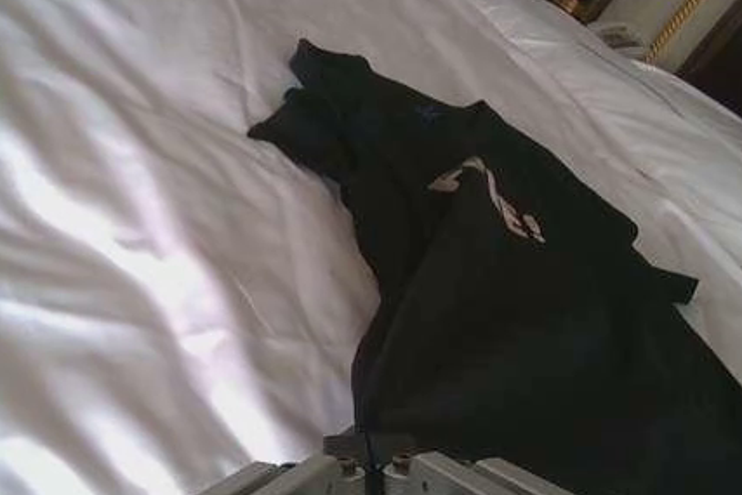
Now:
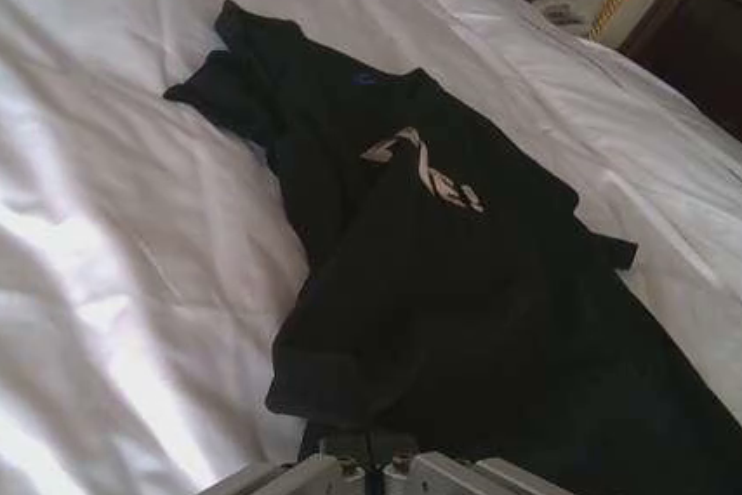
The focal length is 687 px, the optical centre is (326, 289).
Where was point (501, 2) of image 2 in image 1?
[558, 27]
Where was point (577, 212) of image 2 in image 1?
[636, 244]
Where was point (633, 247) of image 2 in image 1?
[693, 282]
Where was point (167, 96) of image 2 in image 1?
[251, 135]
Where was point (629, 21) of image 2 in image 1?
[688, 44]
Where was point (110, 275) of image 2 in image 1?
[208, 309]
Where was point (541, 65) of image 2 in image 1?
[598, 92]
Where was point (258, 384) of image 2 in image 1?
[342, 413]
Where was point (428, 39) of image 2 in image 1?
[487, 67]
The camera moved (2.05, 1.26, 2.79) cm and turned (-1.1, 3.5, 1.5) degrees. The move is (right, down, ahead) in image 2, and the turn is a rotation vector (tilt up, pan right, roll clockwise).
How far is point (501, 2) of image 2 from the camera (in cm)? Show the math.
Match in image 1: (558, 27)
Lens distortion: small
Corrected for the turn = (558, 27) rotated by (1.1, -3.5, -1.5) degrees = (507, 11)
Shift in y = 11 − 2 = 9 px, too small to triangulate
Estimated depth ≈ 155.6 cm
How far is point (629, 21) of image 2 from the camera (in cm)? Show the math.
Match in image 1: (688, 44)
Lens distortion: small
Corrected for the turn = (688, 44) rotated by (1.1, -3.5, -1.5) degrees = (632, 28)
Shift in y = 28 − 21 = 7 px, too small to triangulate
Estimated depth ≈ 240.7 cm
